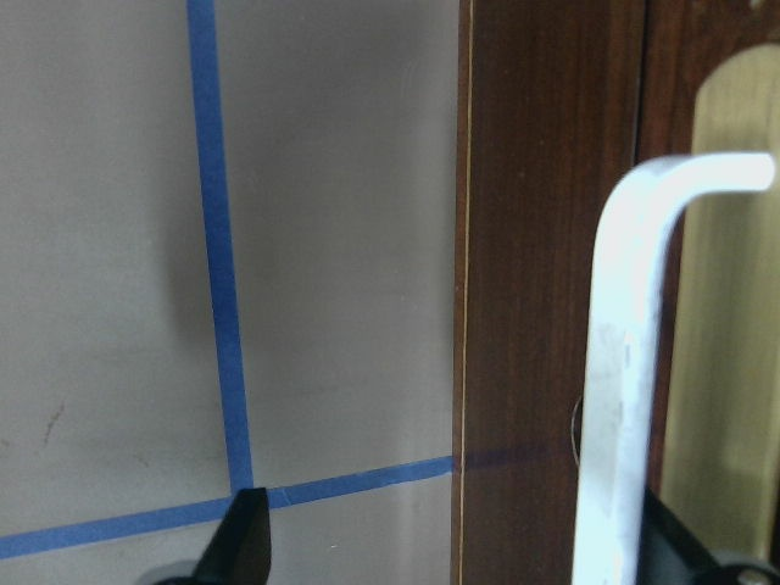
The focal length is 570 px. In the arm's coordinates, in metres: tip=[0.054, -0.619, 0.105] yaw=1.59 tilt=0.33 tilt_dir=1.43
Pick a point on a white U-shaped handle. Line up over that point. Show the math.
White U-shaped handle: pixel (642, 207)
Where the gripper would land: (346, 384)
Error right in the image ≈ 0.022 m
Error up in the image ≈ 0.082 m
Image right, in the arm's axes = (cos(yaw), sin(yaw)) = (cos(1.59), sin(1.59)) = (-0.019, 1.000)
Image up, in the arm's axes = (-sin(yaw), cos(yaw)) = (-1.000, -0.019)
Move = error right × image right + error up × image up = 0.022 × (-0.019, 1.000) + 0.082 × (-1.000, -0.019) = (-0.082, 0.020) m
Target = tip + move = (0.054, -0.619) + (-0.082, 0.020) = (-0.028, -0.599) m
Distance to move = √((-0.082)² + 0.020²) = 0.084 m
Lined up to begin with (within 0.02 m)? 0.084 ≥ 0.02, so no
